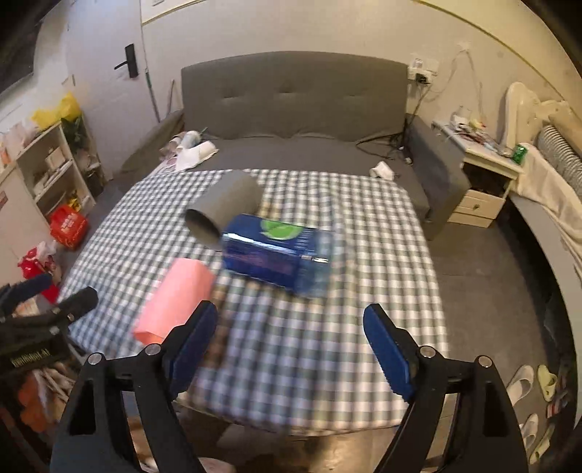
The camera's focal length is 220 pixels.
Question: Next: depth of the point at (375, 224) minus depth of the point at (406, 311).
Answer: ~93 mm

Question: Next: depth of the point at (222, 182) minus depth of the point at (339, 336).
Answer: ~70 mm

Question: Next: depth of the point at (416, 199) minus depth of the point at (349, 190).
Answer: ~341 mm

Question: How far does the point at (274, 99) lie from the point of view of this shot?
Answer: ~919 mm

